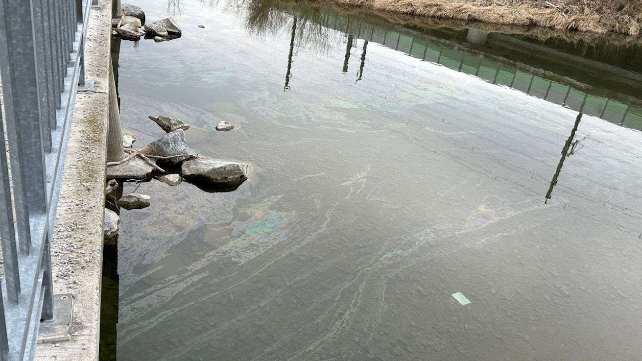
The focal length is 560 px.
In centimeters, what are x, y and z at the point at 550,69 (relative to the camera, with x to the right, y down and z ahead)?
(491, -237, 1196)

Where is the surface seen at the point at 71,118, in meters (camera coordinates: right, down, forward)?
(-1.24, -0.31, 2.81)

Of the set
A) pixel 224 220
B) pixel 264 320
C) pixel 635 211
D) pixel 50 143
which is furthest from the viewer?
pixel 635 211

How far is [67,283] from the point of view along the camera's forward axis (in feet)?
7.57

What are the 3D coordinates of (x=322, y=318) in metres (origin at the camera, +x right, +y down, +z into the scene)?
(0.01, 1.00, 4.09)

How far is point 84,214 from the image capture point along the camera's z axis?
2.68 meters

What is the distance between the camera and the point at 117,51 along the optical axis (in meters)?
8.88

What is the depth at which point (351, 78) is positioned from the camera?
910cm

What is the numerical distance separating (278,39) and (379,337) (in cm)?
797

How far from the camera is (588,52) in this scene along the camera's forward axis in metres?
14.1

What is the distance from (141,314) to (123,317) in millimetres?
115

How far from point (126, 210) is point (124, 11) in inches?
271

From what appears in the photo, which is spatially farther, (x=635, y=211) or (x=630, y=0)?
(x=630, y=0)

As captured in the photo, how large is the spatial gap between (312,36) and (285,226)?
7371mm

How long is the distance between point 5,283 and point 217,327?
2.58 metres

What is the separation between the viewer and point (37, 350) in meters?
2.04

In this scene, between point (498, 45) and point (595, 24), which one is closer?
point (498, 45)

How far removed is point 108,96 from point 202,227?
1388 millimetres

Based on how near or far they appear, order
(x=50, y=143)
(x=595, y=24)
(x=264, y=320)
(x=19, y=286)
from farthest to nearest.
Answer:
1. (x=595, y=24)
2. (x=264, y=320)
3. (x=50, y=143)
4. (x=19, y=286)

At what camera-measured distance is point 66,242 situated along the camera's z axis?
2.51 m

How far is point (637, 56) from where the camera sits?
14.6 m

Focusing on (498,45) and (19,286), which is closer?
(19,286)

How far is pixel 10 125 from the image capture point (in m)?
1.43
